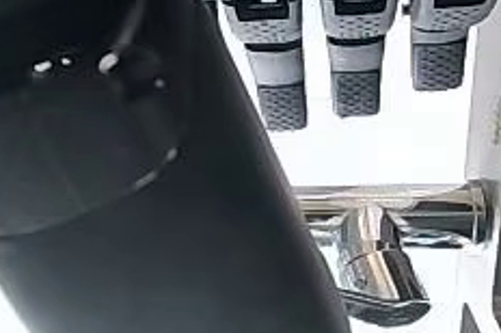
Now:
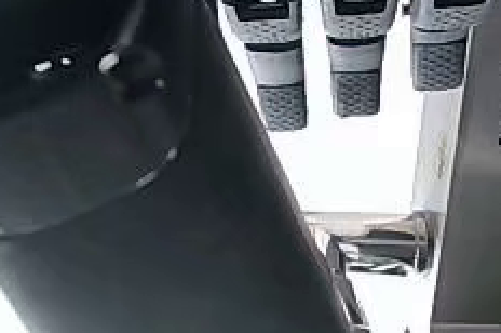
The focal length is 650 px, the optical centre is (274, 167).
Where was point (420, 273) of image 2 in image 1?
[477, 245]
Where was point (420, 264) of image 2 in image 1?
[478, 236]
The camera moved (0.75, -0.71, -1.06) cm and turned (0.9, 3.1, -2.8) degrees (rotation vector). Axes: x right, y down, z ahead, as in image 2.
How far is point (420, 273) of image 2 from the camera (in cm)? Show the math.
Same point in image 1: (477, 245)
Lens distortion: small
Corrected for the turn = (477, 245) rotated by (-0.9, -3.1, 2.8) degrees = (435, 263)
Disparity in x = 435 − 420 = 15 px
Pixels from centre = 435 − 274 = 161 px
Depth = (focal length × move right − pixels from centre × move ahead) / disparity = (650 × 0.75 − 161 × (-1.06)) / 15 = (487.5 − (-170.66)) / 15 = 658.16 / 15 = 43.9 cm
